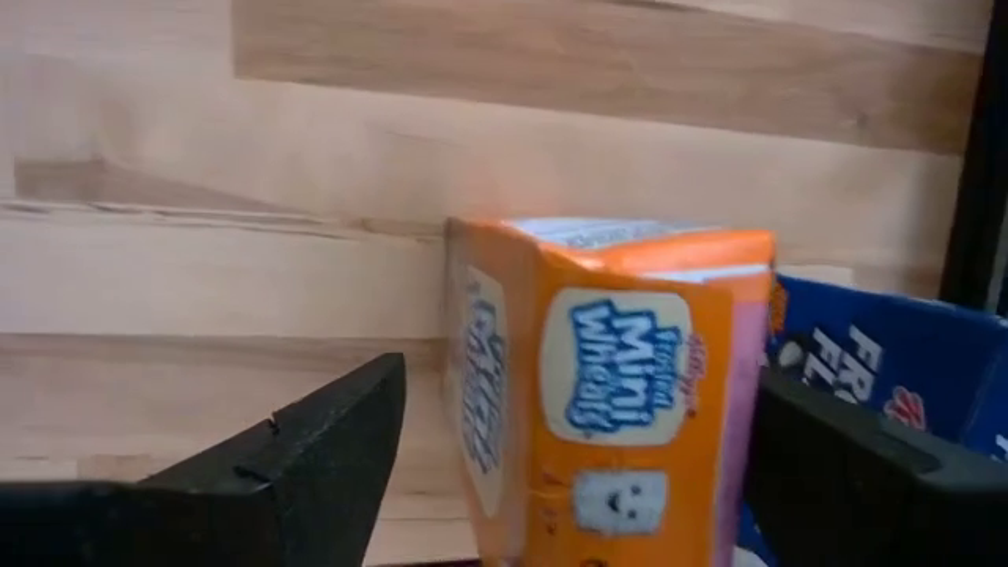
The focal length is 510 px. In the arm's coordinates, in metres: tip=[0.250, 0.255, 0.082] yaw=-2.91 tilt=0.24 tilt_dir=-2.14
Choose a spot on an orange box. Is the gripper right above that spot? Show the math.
Orange box: pixel (607, 307)
Going straight down, the gripper lands at: (562, 372)
Error right in the image ≈ -0.003 m
Error up in the image ≈ 0.022 m
Image right, in the arm's axes = (cos(yaw), sin(yaw)) = (cos(-2.91), sin(-2.91)) = (-0.973, -0.230)
Image up, in the arm's axes = (-sin(yaw), cos(yaw)) = (0.230, -0.973)
Move = error right × image right + error up × image up = -0.003 × (-0.973, -0.230) + 0.022 × (0.230, -0.973) = (0.008, -0.021) m
Target = tip + move = (0.250, 0.255) + (0.008, -0.021) = (0.258, 0.234) m
Length of the move = √(0.008² + (-0.021)²) = 0.022 m
Lined up (within 0.02 m)? 0.022 ≥ 0.02, so no
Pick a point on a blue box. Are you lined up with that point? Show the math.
Blue box: pixel (904, 355)
Going straight down, the gripper lands at: (562, 372)
Error right in the image ≈ 0.073 m
Error up in the image ≈ 0.003 m
Image right, in the arm's axes = (cos(yaw), sin(yaw)) = (cos(-2.91), sin(-2.91)) = (-0.973, -0.230)
Image up, in the arm's axes = (-sin(yaw), cos(yaw)) = (0.230, -0.973)
Move = error right × image right + error up × image up = 0.073 × (-0.973, -0.230) + 0.003 × (0.230, -0.973) = (-0.070, -0.020) m
Target = tip + move = (0.250, 0.255) + (-0.070, -0.020) = (0.180, 0.235) m
Length of the move = √((-0.070)² + (-0.020)²) = 0.073 m
Lined up (within 0.02 m)? 0.073 ≥ 0.02, so no
